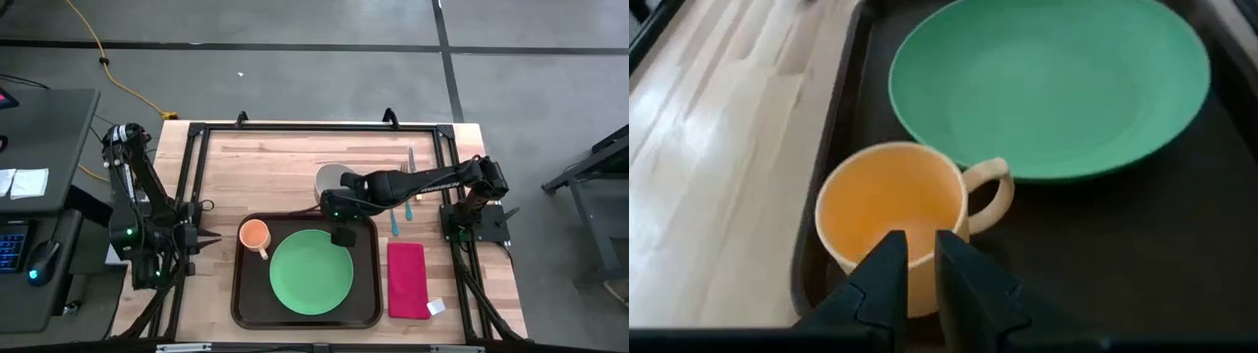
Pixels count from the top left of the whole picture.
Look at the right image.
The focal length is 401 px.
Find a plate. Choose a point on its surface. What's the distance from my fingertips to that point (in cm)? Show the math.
Where the fingertips would meet: pixel (925, 252), depth: about 11.0 cm
Plate: pixel (1052, 74), depth: about 38.5 cm
Forward = object depth - fingertip depth = 38.5 - 11.0 = 27.5 cm
Right of the fingertips: about 14.9 cm
Down from the fingertips: about -12.3 cm
Total distance = sqrt(forward^2 + right^2 + down^2) = sqrt(27.5^2 + 14.9^2 + (-12.3)^2) = 33.6 cm
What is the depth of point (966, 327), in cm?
7.8
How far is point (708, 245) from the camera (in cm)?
35.4
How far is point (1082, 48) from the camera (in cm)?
39.1
